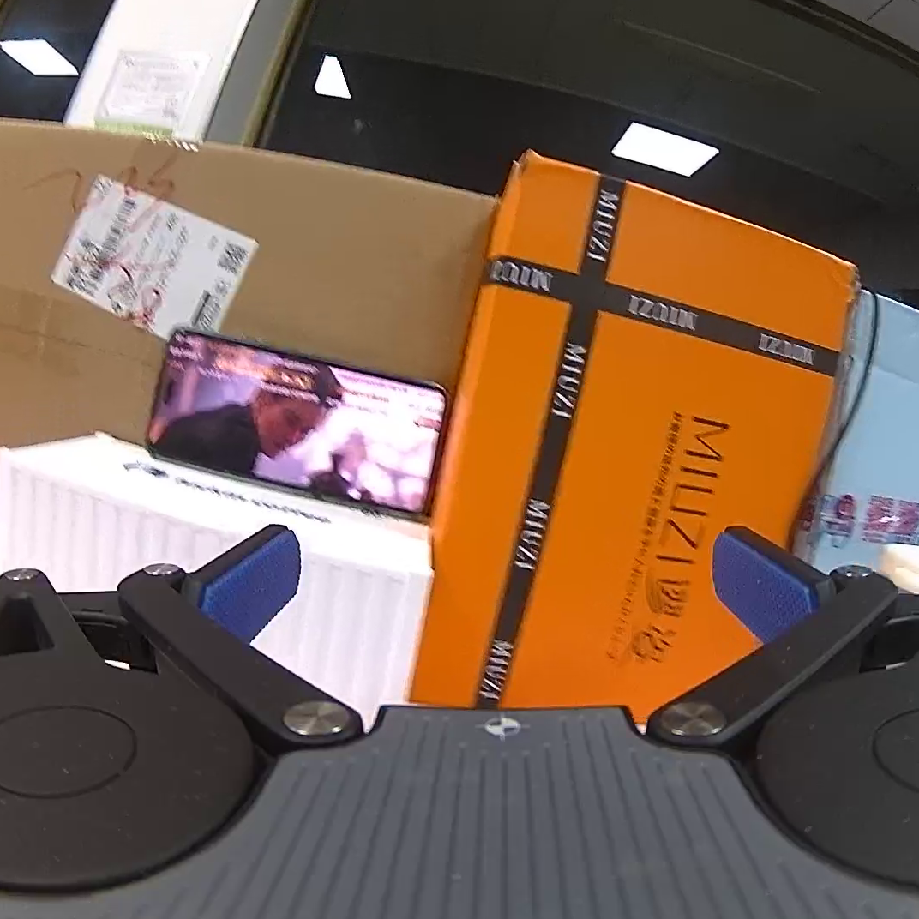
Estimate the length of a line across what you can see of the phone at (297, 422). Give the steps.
True size ~ 7.3 cm
Opposite edges: (283, 486), (313, 357)
Size in pixels = sqrt((313 - 283)**2 + (486 - 357)**2) = 132 px
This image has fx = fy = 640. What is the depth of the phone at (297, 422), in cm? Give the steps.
Depth = focal length * true size / size in pixels = 640 * 7.3 / 132 = 35.4 cm
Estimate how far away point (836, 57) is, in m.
2.271
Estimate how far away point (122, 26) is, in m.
1.506
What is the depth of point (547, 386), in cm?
31.4
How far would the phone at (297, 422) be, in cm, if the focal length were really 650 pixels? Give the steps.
Depth = focal length * true size / size in pixels = 650 * 7.3 / 132 = 35.9 cm
